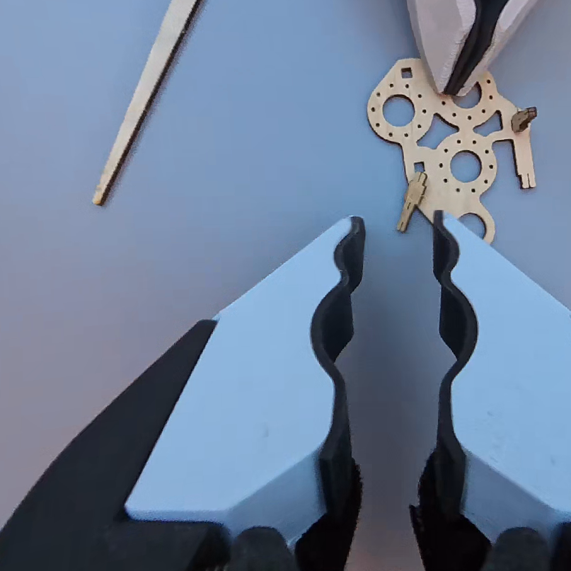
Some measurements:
Depth check: which is nearer the camera, the point at (277,488) or the point at (16,499)?
That's the point at (277,488).
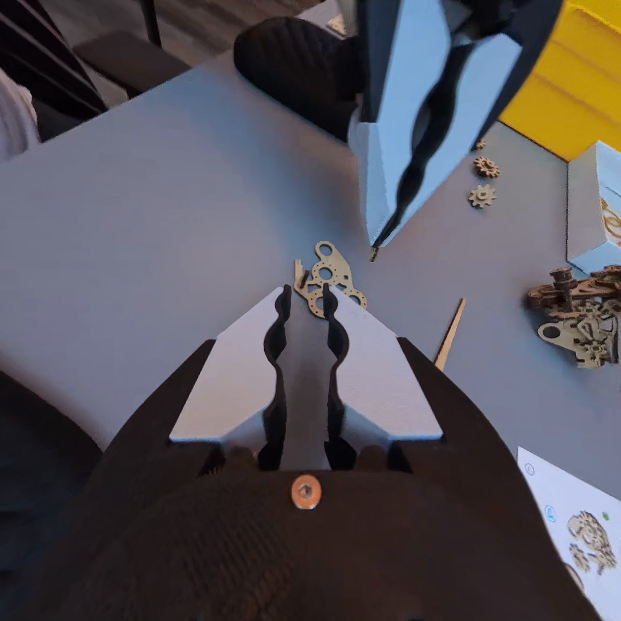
Depth check: which is nearer the camera, the yellow bin at pixel (571,77) or the peg at pixel (373,256)?
That's the peg.
